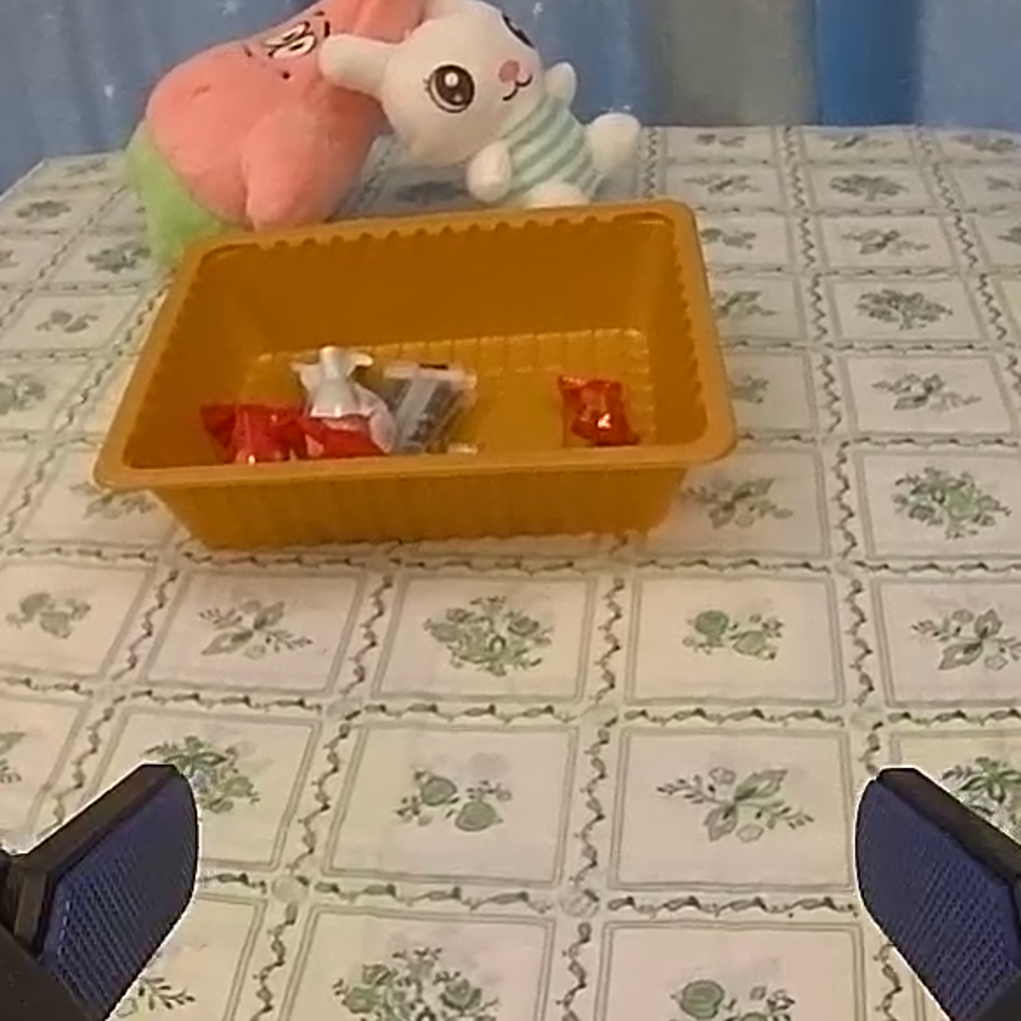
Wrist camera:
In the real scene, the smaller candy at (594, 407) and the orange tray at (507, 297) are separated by 100 millimetres, point to point.
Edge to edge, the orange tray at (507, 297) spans 270 millimetres.
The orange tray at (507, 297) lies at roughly 689 millimetres from the camera.
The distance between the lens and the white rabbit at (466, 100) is 752 millimetres.
